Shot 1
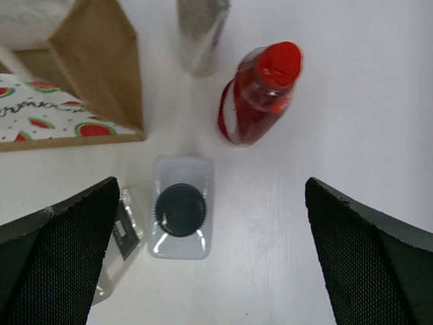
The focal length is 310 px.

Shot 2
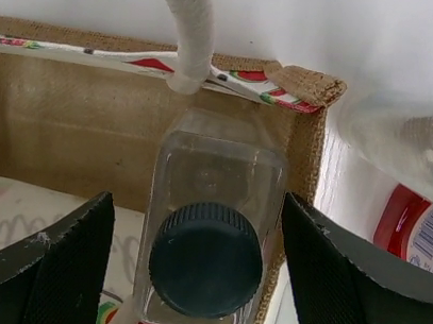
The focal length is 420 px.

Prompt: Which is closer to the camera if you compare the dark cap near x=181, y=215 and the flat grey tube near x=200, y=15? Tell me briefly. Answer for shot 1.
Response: The dark cap, by the look of it.

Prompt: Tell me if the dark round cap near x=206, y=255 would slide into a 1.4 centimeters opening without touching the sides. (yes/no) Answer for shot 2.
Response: no

